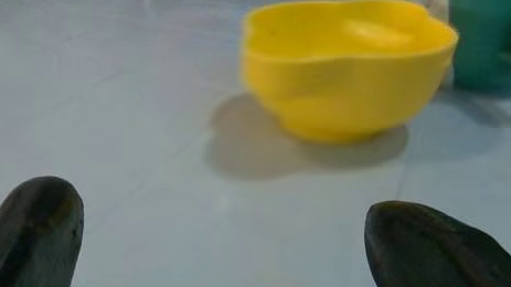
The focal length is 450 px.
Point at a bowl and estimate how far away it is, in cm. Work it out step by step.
Pixel: (341, 65)
Endpoints: (242, 70), (448, 70)
Size in the image = 448 - 242 = 206 px
True size ≈ 9.6 cm
Depth = focal length × true size / size in the image = 450 × 9.6 / 206 = 21.0 cm
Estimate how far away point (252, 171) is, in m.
0.215
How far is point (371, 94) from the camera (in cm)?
20.4
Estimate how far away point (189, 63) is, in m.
0.345
